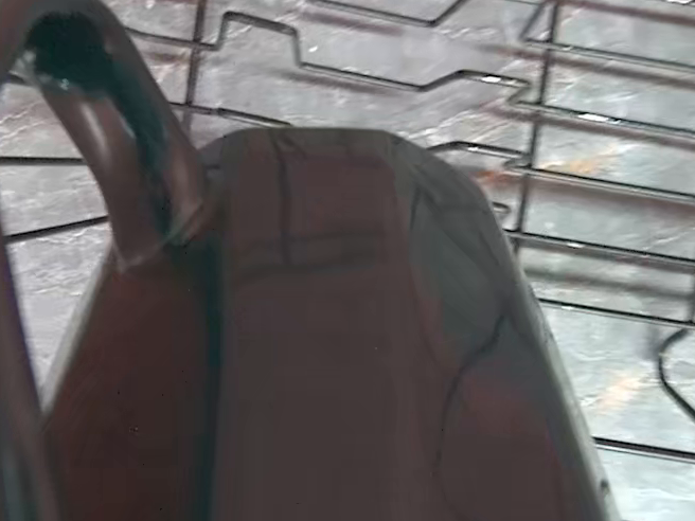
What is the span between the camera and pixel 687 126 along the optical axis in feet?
1.081

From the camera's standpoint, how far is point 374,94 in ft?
1.039

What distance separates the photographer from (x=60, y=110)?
84mm

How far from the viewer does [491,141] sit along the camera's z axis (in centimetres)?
32.4

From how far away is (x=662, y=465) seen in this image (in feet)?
1.163

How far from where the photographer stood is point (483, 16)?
317 millimetres

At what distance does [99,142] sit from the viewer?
0.085 metres
